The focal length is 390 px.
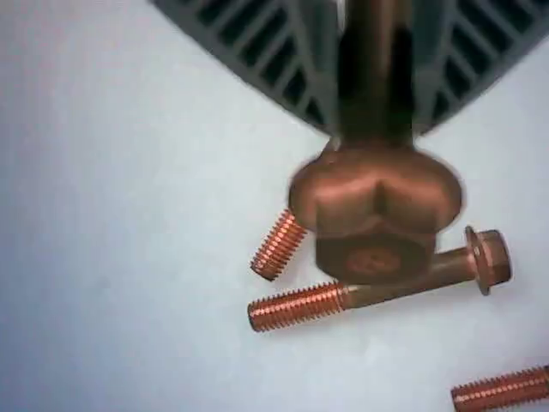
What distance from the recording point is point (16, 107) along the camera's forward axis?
23.8 centimetres

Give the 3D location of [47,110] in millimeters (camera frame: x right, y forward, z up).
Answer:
(-132, 238, 55)

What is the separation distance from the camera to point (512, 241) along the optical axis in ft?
0.84

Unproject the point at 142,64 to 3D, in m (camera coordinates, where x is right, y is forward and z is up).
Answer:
(-0.073, 0.233, 0.081)

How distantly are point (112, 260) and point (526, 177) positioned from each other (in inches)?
10.71

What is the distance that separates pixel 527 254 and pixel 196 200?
0.22 metres

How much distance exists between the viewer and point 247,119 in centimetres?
24.0

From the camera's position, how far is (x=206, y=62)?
0.764 ft

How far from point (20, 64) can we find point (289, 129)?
165 millimetres

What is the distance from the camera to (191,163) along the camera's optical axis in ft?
0.81

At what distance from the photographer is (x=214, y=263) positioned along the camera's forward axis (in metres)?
0.26

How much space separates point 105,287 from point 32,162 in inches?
3.63

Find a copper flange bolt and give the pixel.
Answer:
(372,210)

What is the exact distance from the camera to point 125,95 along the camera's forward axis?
0.24 m

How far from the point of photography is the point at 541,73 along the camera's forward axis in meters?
0.23
